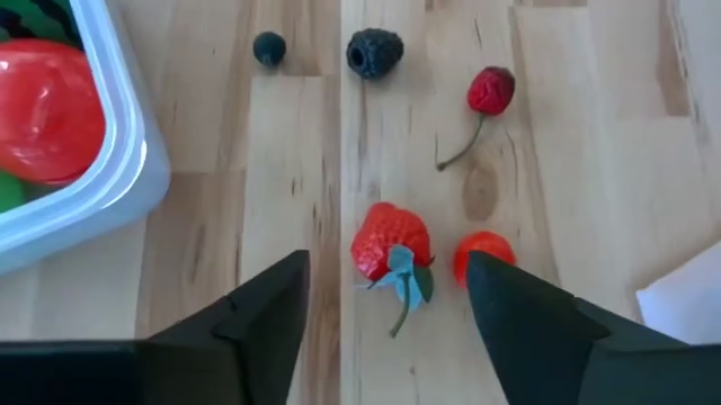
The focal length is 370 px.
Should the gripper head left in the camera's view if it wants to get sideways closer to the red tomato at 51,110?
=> yes
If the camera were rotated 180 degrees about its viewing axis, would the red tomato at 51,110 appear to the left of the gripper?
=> no
